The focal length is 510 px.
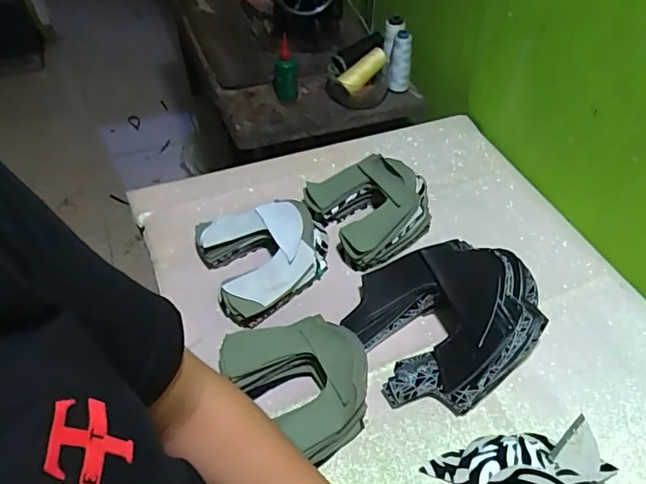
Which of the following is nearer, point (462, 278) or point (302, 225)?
point (462, 278)

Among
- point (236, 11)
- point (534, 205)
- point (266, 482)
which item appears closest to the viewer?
point (266, 482)

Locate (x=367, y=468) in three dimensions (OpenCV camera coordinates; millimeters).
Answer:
(48, 240, 520)

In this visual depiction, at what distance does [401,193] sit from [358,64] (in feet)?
1.180

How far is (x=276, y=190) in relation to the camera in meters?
0.811

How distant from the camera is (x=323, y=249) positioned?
0.710 meters

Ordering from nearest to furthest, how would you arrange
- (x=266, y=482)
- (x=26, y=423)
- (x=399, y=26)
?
(x=26, y=423), (x=266, y=482), (x=399, y=26)

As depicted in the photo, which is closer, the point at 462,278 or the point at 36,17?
the point at 462,278

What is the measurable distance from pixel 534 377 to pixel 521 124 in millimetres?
488

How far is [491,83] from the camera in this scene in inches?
35.69

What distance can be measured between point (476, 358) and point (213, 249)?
368 mm

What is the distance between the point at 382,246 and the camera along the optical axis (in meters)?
0.686

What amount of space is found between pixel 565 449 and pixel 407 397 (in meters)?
0.177

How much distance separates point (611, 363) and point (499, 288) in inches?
7.36

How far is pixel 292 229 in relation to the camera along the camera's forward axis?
66.6cm

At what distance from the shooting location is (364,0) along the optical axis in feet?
4.598

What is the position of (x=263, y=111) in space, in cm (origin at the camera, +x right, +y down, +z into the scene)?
(-10.8, -24.4, 97.6)

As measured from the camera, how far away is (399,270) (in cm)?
63.7

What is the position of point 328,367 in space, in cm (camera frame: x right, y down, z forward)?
(0.7, 13.8, 54.7)

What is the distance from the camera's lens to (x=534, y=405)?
0.558 m

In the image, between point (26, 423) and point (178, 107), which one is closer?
point (26, 423)

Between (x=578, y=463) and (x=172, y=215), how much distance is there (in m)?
0.620

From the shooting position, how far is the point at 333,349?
55.3cm
